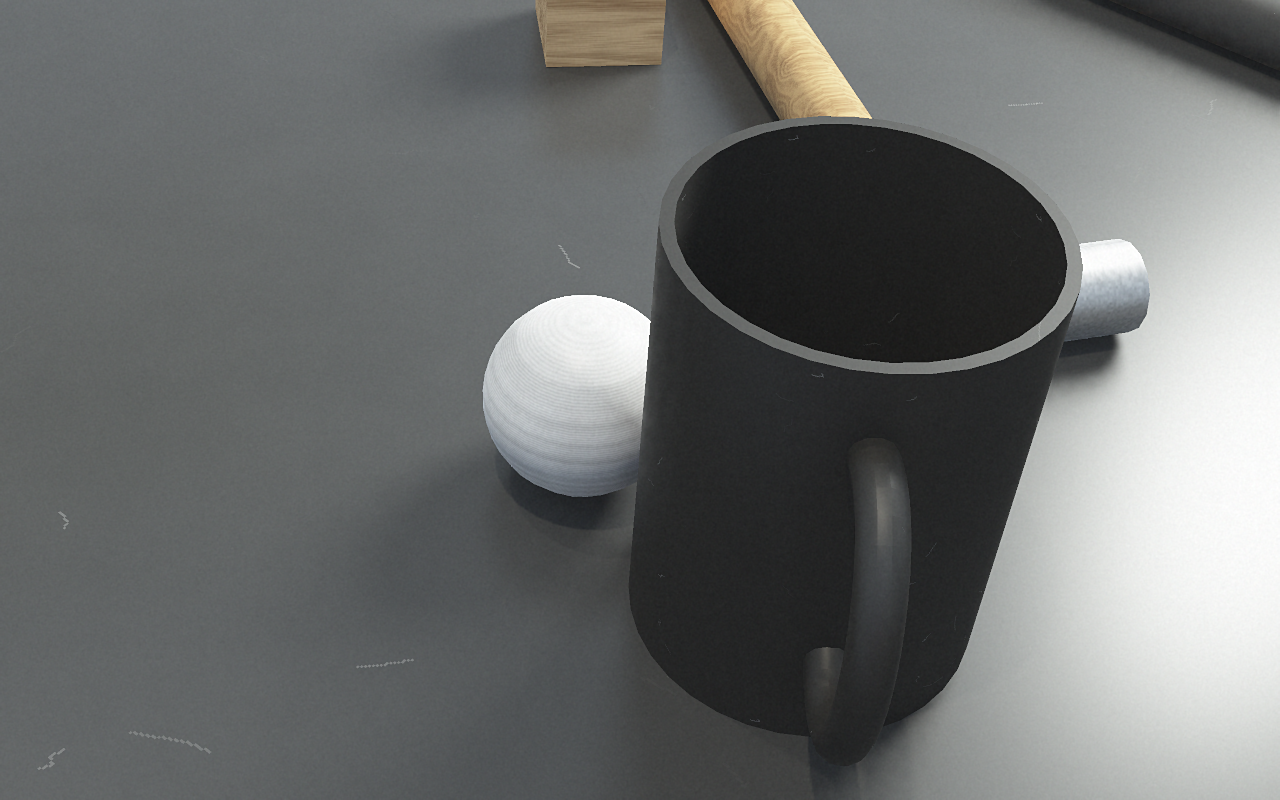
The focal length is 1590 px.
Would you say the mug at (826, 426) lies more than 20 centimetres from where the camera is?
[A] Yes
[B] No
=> A
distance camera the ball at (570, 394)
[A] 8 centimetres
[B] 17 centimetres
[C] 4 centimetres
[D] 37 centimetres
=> D
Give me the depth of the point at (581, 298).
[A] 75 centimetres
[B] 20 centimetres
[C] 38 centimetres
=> C
